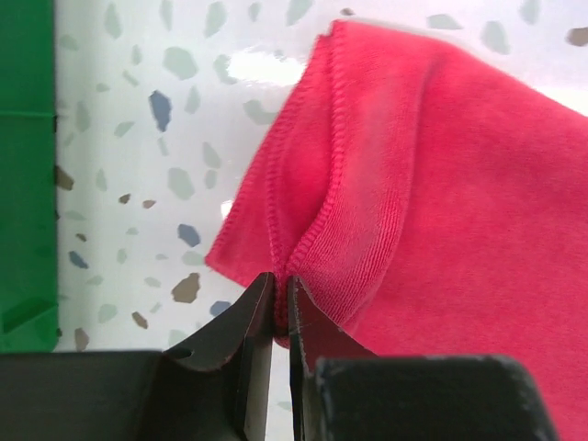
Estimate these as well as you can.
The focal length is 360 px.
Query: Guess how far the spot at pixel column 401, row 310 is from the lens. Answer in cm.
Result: From where the picture was taken, the spot at pixel column 401, row 310 is about 18.4 cm away.
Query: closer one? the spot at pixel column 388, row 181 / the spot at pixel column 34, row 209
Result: Measured from the camera, the closer of the spot at pixel column 388, row 181 and the spot at pixel column 34, row 209 is the spot at pixel column 388, row 181.
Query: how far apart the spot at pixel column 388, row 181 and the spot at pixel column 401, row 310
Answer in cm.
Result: The spot at pixel column 401, row 310 lies at a distance from the spot at pixel column 388, row 181 of about 6.8 cm.
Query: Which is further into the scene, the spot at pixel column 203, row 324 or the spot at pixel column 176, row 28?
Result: Of the spot at pixel column 203, row 324 and the spot at pixel column 176, row 28, the one farther from the camera is the spot at pixel column 176, row 28.
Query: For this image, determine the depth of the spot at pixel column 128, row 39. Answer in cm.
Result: Relative to the camera, the spot at pixel column 128, row 39 sits at a depth of 19.3 cm.
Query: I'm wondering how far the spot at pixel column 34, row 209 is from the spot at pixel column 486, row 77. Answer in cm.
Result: A straight line from the spot at pixel column 486, row 77 to the spot at pixel column 34, row 209 would be 25.1 cm long.
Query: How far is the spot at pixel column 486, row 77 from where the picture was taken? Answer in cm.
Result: The spot at pixel column 486, row 77 sits 15.6 cm from the camera.
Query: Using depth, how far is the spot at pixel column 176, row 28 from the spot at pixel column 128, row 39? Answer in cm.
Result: A string stretched from the spot at pixel column 176, row 28 to the spot at pixel column 128, row 39 would measure 3.0 cm.
